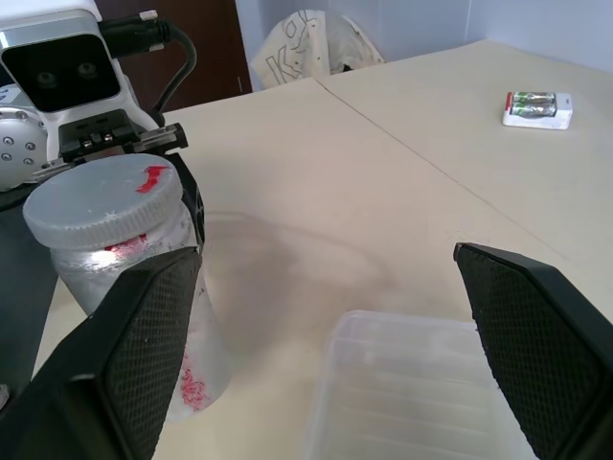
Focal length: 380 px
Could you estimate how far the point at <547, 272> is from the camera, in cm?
Around 7.2 centimeters.
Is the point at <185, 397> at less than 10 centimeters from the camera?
No.
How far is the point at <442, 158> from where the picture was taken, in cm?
Around 43.5 centimeters.
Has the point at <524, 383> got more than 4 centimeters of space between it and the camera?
Yes.
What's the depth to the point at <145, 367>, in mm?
Around 66 millimeters.
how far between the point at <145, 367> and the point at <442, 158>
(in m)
Around 0.429 meters.
